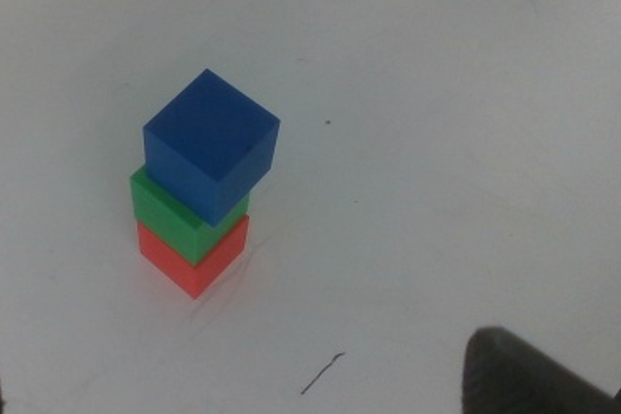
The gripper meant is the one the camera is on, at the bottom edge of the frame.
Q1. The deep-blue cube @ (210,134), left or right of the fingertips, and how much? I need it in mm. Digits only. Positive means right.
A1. -5

